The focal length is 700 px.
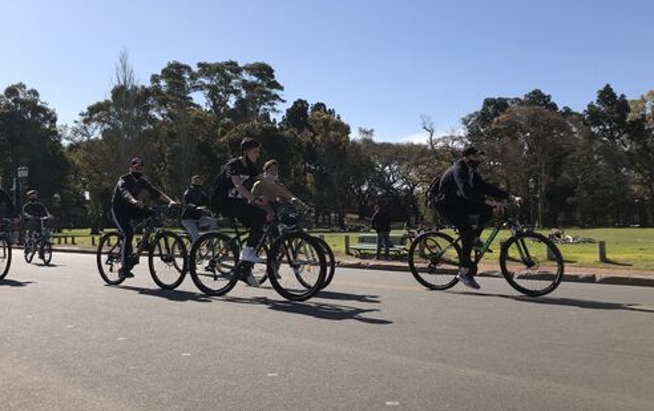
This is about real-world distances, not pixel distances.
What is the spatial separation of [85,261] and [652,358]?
14.9m

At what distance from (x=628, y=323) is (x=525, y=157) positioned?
68781 mm

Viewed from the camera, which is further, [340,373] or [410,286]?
[410,286]

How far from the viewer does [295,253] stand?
922 cm

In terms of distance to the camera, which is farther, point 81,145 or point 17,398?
point 81,145

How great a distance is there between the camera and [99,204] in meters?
69.1

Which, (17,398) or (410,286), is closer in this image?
(17,398)

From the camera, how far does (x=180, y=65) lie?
76817 mm

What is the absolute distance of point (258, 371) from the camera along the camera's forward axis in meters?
5.43

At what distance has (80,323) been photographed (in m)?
7.54

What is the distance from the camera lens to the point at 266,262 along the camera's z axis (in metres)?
9.42

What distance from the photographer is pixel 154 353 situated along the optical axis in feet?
20.0

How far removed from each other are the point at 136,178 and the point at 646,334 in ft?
25.5

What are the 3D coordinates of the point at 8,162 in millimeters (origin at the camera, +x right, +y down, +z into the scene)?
(-25972, -3469, 56842)

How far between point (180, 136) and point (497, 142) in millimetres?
32666

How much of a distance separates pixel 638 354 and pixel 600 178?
2976 inches

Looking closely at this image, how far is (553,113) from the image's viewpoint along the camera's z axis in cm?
7551

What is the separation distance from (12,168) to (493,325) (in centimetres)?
5634

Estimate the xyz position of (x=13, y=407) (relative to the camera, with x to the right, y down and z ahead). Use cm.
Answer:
(-206, 133, 460)

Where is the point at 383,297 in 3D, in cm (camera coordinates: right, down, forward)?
(77, 125, 961)

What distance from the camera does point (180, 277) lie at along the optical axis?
1051 centimetres

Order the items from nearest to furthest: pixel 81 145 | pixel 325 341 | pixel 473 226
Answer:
pixel 325 341, pixel 473 226, pixel 81 145

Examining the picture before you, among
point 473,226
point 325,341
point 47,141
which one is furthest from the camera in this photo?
point 47,141
